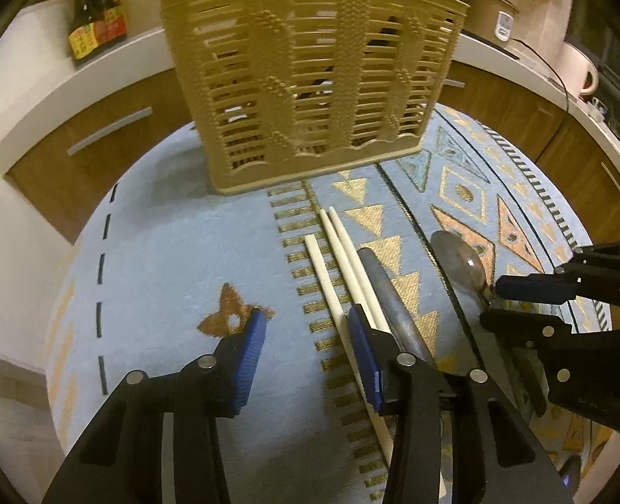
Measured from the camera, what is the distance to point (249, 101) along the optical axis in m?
0.12

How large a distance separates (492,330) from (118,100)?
414 millimetres

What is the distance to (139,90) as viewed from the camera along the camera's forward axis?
19.0 cm

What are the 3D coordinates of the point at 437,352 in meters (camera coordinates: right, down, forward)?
(0.074, 0.058, 0.123)

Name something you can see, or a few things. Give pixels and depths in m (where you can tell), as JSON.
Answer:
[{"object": "white counter", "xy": [33, 92]}, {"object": "cooker", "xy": [499, 11]}, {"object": "spoon", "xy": [460, 259], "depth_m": 0.151}, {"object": "knife", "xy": [389, 296], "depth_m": 0.140}, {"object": "kettle", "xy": [580, 72]}, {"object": "tan slatted utensil basket", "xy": [312, 84], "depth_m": 0.119}]

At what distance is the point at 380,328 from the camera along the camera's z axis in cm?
12.8

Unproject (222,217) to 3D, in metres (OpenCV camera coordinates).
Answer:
(-0.061, -0.024, 0.166)

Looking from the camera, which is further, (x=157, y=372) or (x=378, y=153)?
(x=378, y=153)

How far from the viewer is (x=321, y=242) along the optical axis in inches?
6.16

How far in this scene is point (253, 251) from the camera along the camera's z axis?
153mm

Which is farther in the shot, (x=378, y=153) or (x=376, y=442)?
(x=378, y=153)

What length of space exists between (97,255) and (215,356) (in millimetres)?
162

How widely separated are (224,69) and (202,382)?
0.14m

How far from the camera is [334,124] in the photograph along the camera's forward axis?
0.15 m

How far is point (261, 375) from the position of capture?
4.66 inches

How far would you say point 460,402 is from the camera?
0.06 metres

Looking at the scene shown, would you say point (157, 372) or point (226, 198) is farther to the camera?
point (226, 198)

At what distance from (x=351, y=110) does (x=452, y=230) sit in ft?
0.36
